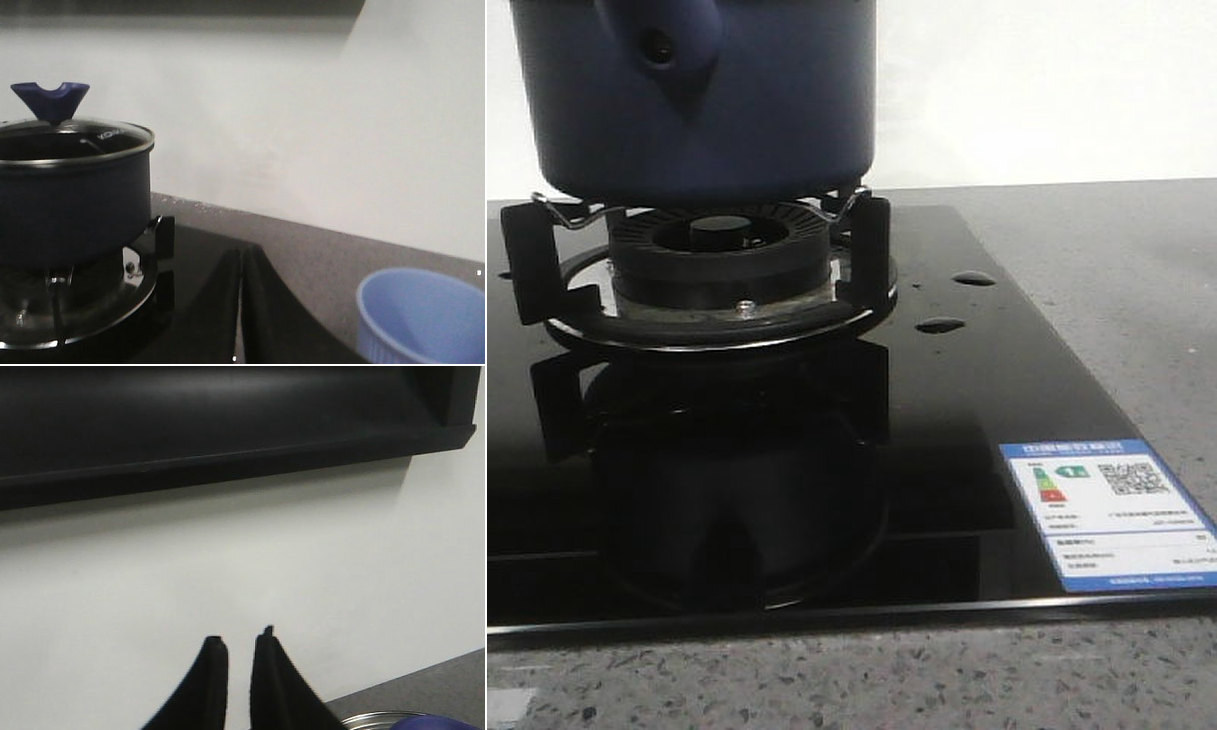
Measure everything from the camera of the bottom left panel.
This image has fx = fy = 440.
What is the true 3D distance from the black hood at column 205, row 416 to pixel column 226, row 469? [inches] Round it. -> 2 in.
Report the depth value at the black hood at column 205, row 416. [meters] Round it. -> 0.35 m.
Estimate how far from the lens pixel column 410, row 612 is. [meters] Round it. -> 0.57 m.
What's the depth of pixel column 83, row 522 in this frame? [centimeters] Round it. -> 38 cm.
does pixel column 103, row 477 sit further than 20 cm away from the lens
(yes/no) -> Yes.
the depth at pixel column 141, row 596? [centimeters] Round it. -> 42 cm.
